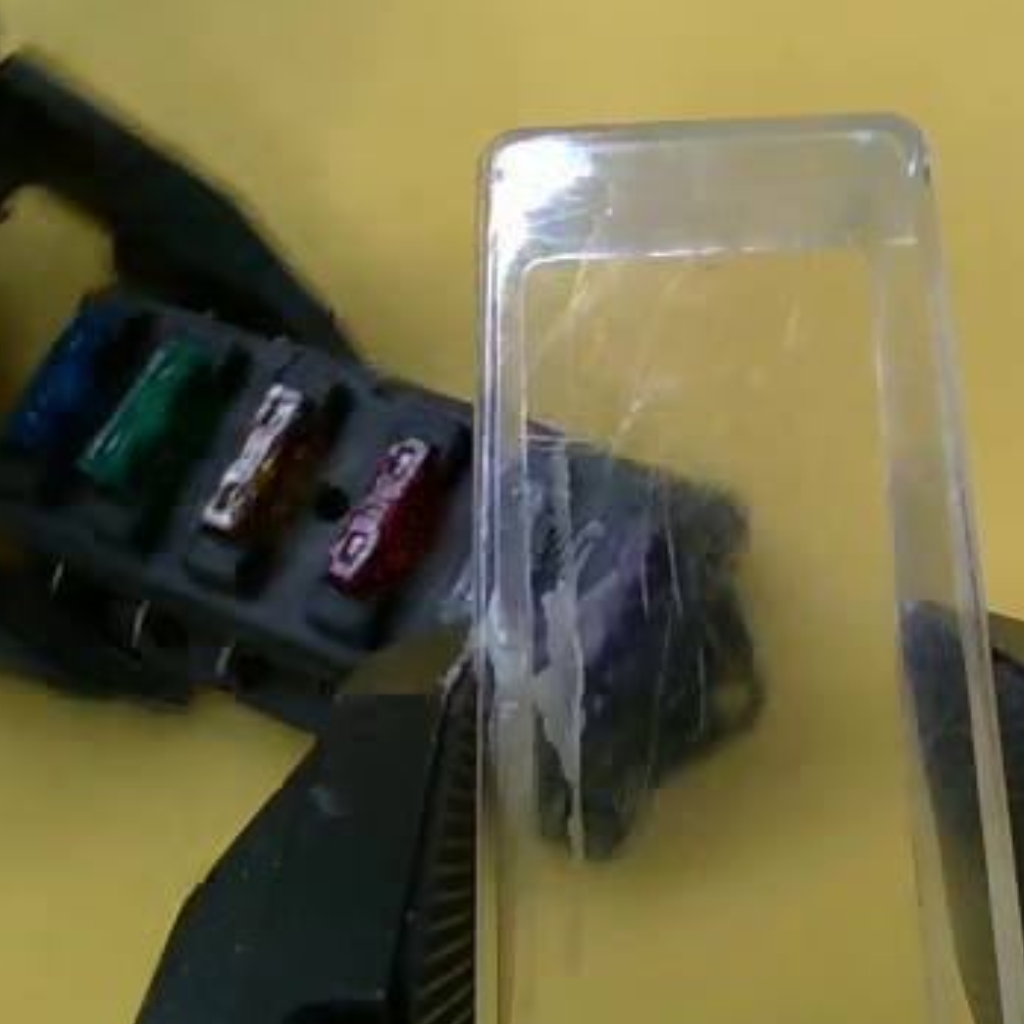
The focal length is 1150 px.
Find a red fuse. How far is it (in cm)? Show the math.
Pixel: (381, 545)
Edge pixels: (351, 593), (434, 454)
Span in pixels = √((434 − 351)² + (593 − 454)²) = 162 px
Physical span ≈ 2.2 cm
Depth = focal length × physical span / span in pixels = 1150 × 2.2 / 162 = 15.6 cm
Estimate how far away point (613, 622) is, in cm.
9.5
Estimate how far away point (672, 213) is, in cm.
10.6
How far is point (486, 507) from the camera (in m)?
0.10
